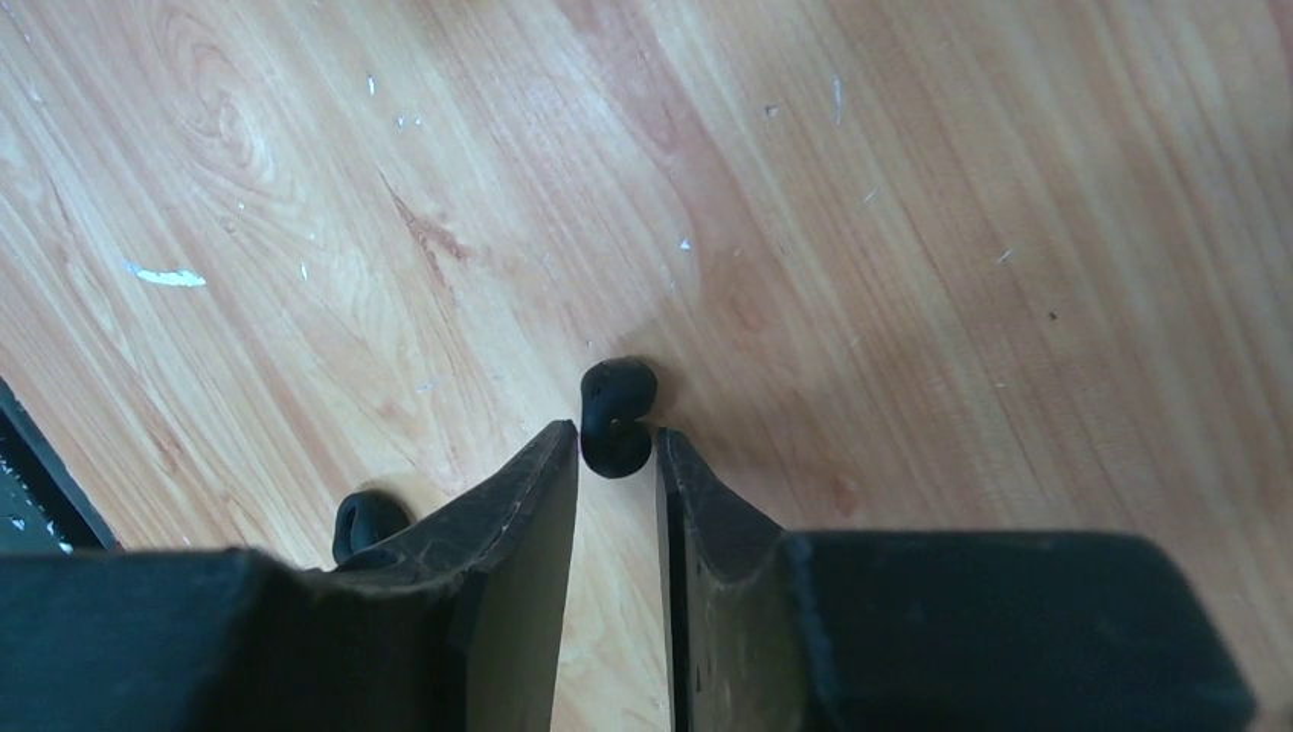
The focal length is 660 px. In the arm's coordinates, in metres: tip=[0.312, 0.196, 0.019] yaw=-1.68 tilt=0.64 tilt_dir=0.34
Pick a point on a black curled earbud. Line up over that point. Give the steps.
Black curled earbud: pixel (616, 388)
Going straight down, the gripper lands at: (613, 441)
Gap right in the image ~ 0.002 m
Gap up in the image ~ 0.013 m
Image right, in the arm's axes = (cos(yaw), sin(yaw)) = (cos(-1.68), sin(-1.68)) = (-0.109, -0.994)
Image up, in the arm's axes = (-sin(yaw), cos(yaw)) = (0.994, -0.109)
Move = gap right * image right + gap up * image up = 0.002 * (-0.109, -0.994) + 0.013 * (0.994, -0.109) = (0.013, -0.003) m
Goal = tip + move = (0.312, 0.196) + (0.013, -0.003) = (0.325, 0.193) m
Length of the move = sqrt(0.013**2 + (-0.003)**2) = 0.013 m
Lined up before moving (within 0.02 m)? 0.013 < 0.02, so yes
